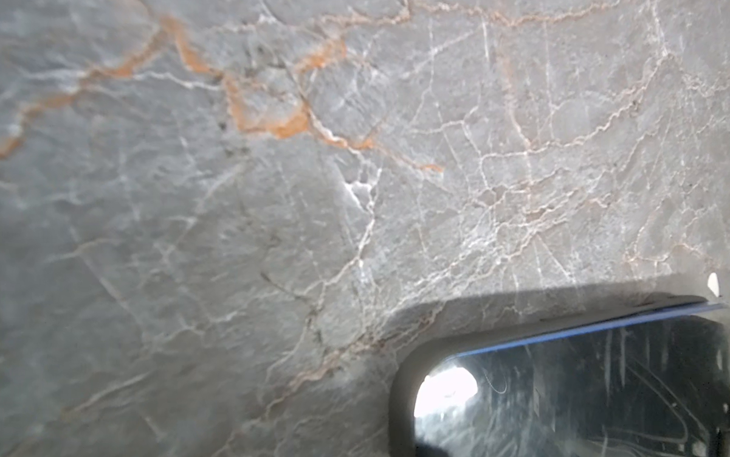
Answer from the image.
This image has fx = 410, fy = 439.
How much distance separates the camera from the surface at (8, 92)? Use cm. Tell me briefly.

Looks like 7.4 cm.

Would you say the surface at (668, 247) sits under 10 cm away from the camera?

no

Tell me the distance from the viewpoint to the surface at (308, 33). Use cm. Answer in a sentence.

Its depth is about 9.4 cm.

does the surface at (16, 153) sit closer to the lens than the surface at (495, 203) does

yes

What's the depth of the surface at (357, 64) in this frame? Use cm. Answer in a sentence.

I'd say 9.8 cm.

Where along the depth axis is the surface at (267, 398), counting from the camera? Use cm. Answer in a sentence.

The depth is 8.7 cm.

